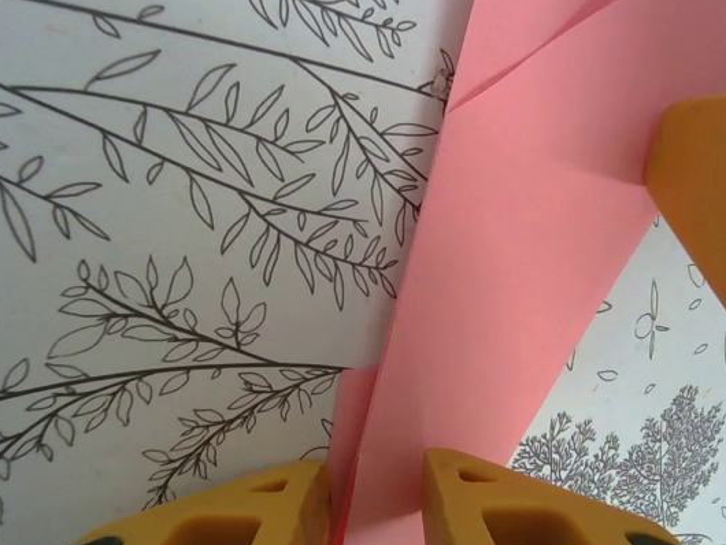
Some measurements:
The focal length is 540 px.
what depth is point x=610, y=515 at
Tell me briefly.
Around 7 centimeters.
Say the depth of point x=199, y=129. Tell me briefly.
Its depth is about 7 centimeters.
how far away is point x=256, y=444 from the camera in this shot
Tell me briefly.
It's 8 centimeters away.
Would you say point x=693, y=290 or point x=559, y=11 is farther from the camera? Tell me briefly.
Point x=693, y=290, it's more distant.
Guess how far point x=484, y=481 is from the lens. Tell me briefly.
Roughly 8 centimeters.
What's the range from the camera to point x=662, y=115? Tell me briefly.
That's 10 centimeters.
